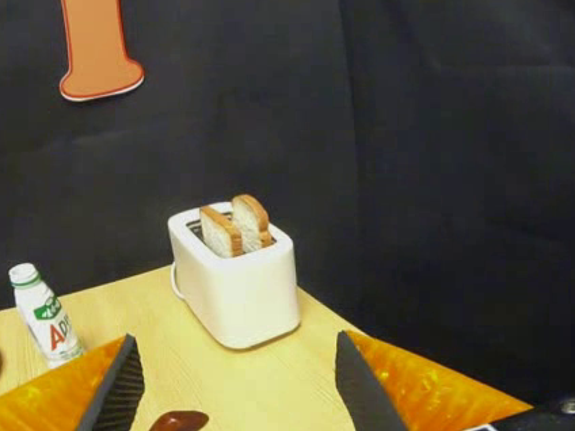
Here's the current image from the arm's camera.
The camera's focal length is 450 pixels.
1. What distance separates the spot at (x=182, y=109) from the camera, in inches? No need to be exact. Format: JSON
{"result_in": 32}
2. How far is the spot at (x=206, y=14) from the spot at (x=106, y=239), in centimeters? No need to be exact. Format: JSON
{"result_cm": 56}
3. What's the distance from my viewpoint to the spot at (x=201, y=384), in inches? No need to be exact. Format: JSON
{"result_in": 20}
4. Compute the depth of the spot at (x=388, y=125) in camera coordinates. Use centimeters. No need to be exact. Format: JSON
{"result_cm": 84}
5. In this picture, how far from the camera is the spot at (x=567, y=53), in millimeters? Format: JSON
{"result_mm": 522}
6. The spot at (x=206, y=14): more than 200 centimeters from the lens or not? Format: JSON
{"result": false}
